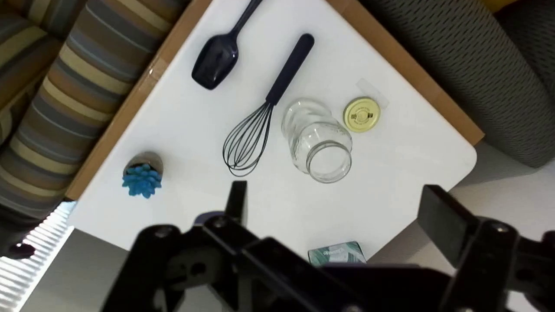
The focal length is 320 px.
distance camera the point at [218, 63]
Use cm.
About 48.4 cm from the camera.
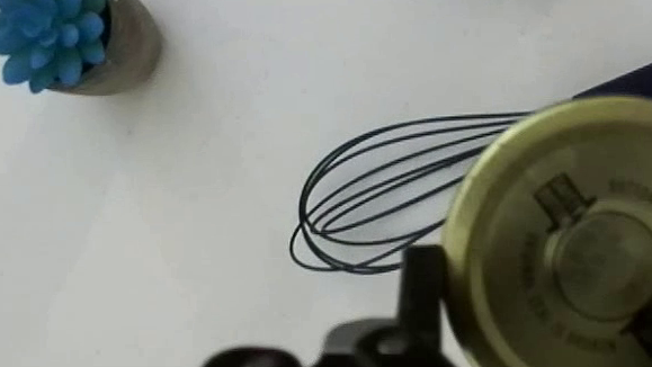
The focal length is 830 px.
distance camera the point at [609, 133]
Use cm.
About 15.2 cm from the camera.
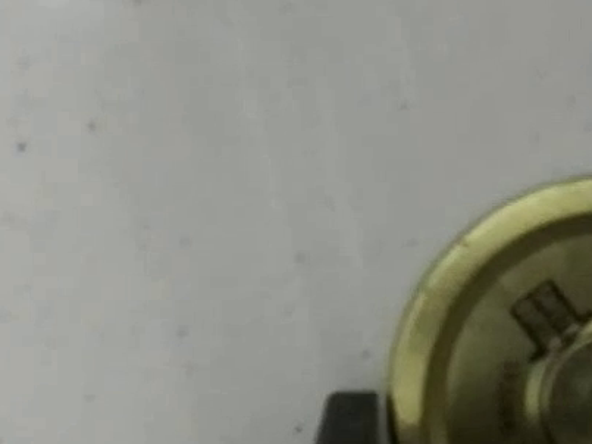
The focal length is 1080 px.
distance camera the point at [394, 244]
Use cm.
About 16.1 cm from the camera.
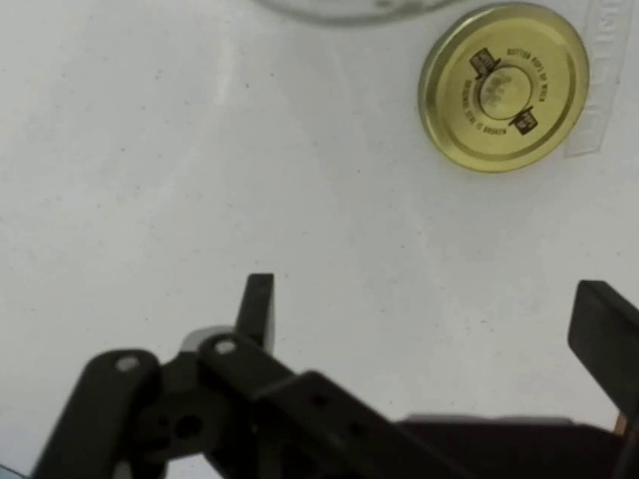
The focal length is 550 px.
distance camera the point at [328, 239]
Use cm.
About 25.1 cm from the camera.
